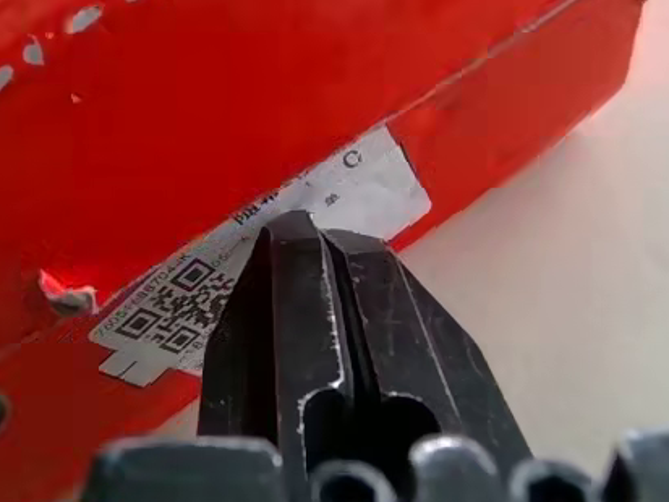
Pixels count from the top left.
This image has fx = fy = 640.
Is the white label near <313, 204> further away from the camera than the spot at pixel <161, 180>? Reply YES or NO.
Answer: YES
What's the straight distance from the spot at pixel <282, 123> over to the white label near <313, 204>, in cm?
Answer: 3.1 cm
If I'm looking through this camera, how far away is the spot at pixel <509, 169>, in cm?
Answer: 13.6 cm
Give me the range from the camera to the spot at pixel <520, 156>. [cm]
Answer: 13.3 cm
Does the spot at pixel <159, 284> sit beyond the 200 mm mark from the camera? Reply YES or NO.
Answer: NO
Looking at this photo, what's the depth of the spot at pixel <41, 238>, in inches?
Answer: 2.7 in
